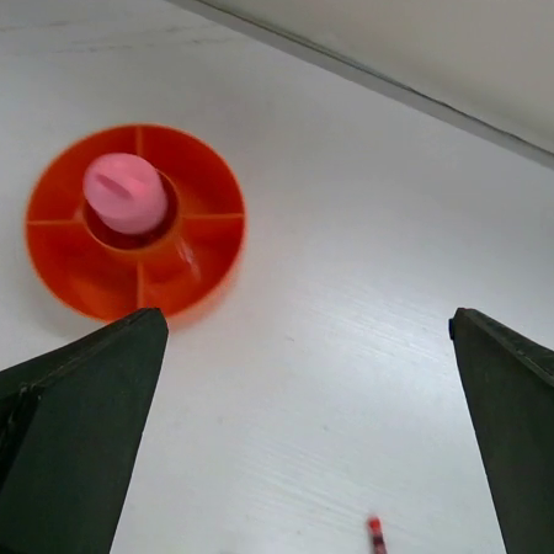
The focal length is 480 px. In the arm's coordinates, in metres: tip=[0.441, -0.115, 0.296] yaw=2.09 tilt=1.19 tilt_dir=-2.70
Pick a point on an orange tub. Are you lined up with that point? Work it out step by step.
Orange tub: pixel (195, 281)
Where the gripper would land, going straight down: (258, 376)
Offset right in the image ≈ -0.054 m
Offset up in the image ≈ 0.067 m
Image right, in the arm's axes = (cos(yaw), sin(yaw)) = (cos(2.09), sin(2.09)) = (-0.496, 0.868)
Image up, in the arm's axes = (-sin(yaw), cos(yaw)) = (-0.868, -0.496)
Move = offset right · image right + offset up · image up = -0.054 · (-0.496, 0.868) + 0.067 · (-0.868, -0.496) = (-0.031, -0.080) m
Goal = tip + move = (0.441, -0.115) + (-0.031, -0.080) = (0.410, -0.195) m
Distance to move = √((-0.031)² + (-0.080)²) = 0.086 m
Lined up (within 0.02 m)? 0.086 ≥ 0.02, so no
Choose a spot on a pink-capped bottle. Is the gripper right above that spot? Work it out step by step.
Pink-capped bottle: pixel (124, 192)
Where the gripper would land, going straight down: (258, 376)
Offset right in the image ≈ -0.088 m
Offset up in the image ≈ 0.092 m
Image right, in the arm's axes = (cos(yaw), sin(yaw)) = (cos(2.09), sin(2.09)) = (-0.496, 0.868)
Image up, in the arm's axes = (-sin(yaw), cos(yaw)) = (-0.868, -0.496)
Move = offset right · image right + offset up · image up = -0.088 · (-0.496, 0.868) + 0.092 · (-0.868, -0.496) = (-0.036, -0.122) m
Goal = tip + move = (0.441, -0.115) + (-0.036, -0.122) = (0.405, -0.237) m
Distance to move = √((-0.036)² + (-0.122)²) = 0.127 m
Lined up (within 0.02 m)? 0.127 ≥ 0.02, so no
